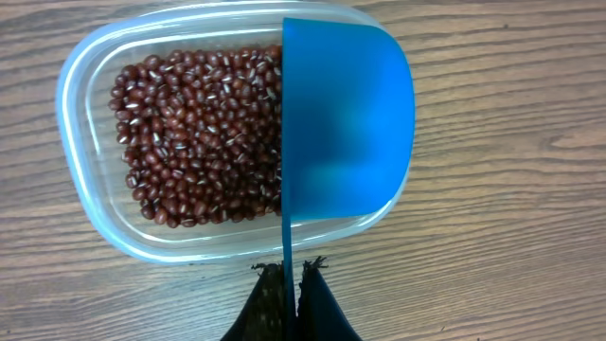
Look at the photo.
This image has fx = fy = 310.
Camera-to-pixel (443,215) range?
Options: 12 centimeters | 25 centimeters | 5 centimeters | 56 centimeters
25 centimeters
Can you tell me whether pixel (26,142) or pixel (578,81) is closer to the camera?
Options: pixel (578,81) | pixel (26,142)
pixel (26,142)
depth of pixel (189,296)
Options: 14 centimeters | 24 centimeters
24 centimeters
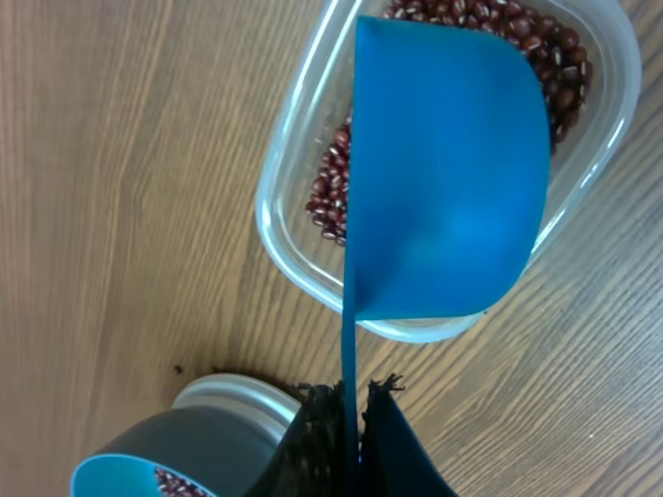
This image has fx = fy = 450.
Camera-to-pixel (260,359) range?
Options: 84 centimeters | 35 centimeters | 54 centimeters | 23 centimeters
35 centimeters
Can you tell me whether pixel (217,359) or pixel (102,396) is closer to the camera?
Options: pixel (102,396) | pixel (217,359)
pixel (217,359)
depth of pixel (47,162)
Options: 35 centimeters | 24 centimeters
35 centimeters
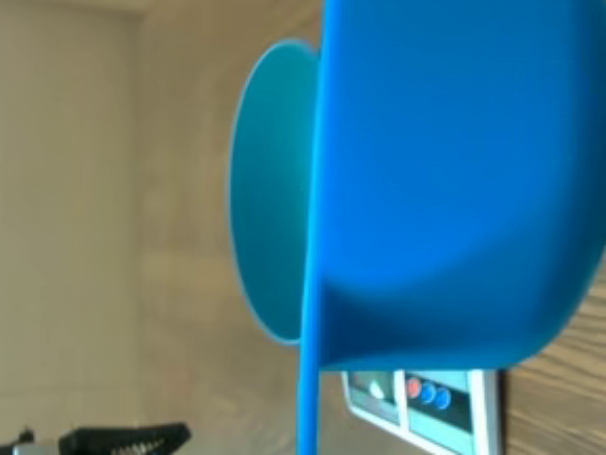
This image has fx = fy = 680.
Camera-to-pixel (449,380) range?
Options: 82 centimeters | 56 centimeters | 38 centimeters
38 centimeters
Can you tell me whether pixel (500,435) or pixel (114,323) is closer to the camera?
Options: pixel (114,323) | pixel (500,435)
pixel (500,435)
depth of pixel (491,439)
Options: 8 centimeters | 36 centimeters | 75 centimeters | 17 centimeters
36 centimeters
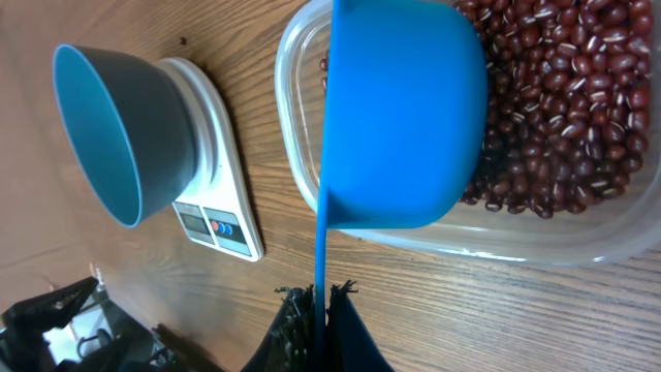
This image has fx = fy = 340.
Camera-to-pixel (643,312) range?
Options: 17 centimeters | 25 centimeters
17 centimeters
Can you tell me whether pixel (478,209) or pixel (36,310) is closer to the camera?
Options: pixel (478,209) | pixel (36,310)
pixel (478,209)
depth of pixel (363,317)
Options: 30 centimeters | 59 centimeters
30 centimeters
